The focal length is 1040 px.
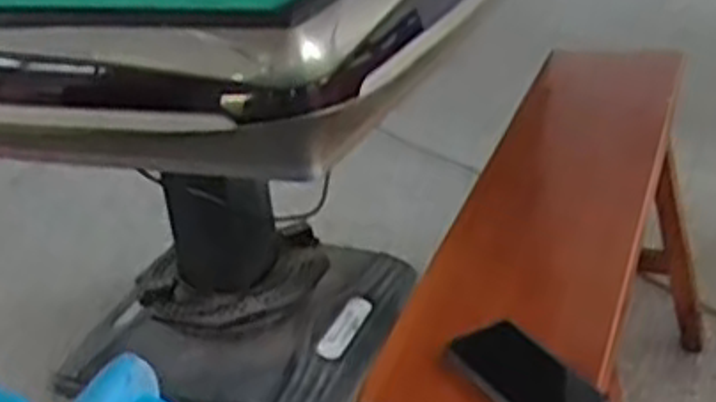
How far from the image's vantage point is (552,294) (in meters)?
1.645

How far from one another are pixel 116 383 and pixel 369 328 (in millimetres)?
1367

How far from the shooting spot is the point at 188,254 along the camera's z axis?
1.913 meters

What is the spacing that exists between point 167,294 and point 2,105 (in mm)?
612

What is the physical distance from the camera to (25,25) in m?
1.334

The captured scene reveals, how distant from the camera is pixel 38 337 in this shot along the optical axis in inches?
78.52

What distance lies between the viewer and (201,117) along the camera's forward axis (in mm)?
1233

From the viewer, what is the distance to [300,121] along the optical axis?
3.845 ft

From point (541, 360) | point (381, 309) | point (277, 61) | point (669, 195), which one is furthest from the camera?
point (381, 309)

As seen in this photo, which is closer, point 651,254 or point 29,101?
point 29,101

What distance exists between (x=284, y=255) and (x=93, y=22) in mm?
789

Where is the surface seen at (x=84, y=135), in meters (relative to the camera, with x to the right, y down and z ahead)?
(-0.336, -0.081, 1.253)

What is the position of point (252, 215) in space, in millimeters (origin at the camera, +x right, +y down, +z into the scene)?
(-195, 26, 1907)

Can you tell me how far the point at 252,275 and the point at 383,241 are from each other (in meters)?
0.678

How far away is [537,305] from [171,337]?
0.636 meters

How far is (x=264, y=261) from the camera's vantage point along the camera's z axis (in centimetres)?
194.2

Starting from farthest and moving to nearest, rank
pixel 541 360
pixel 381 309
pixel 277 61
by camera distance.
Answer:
pixel 381 309 → pixel 277 61 → pixel 541 360

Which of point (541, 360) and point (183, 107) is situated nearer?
point (541, 360)

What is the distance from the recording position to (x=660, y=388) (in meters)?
1.608

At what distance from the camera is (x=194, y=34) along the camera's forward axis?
1.185 meters

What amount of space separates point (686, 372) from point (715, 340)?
91 millimetres

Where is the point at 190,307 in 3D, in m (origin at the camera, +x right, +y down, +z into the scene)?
(-0.301, 0.191, 1.849)

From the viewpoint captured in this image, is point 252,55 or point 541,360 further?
point 252,55
